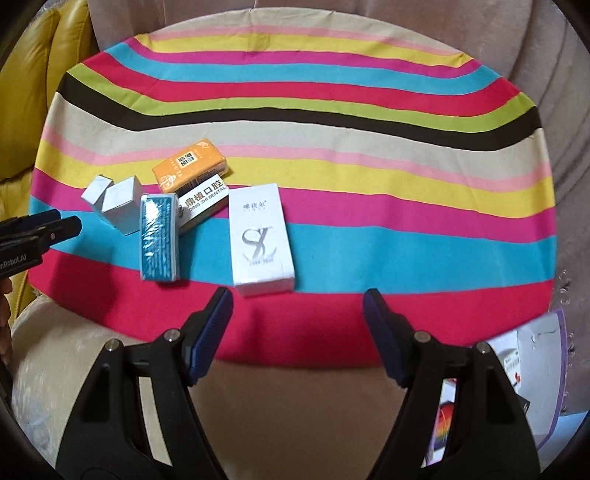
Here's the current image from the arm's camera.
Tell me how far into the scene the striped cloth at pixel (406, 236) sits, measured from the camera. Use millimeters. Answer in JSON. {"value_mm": 206}
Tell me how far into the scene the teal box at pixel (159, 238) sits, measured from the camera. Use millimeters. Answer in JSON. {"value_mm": 152}
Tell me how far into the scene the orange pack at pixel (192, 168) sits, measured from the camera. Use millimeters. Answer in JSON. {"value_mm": 203}
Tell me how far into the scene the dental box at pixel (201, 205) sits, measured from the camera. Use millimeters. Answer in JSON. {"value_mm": 194}
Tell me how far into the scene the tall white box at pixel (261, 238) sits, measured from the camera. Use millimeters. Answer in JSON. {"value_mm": 157}
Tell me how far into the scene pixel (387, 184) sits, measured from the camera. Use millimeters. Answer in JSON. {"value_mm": 240}
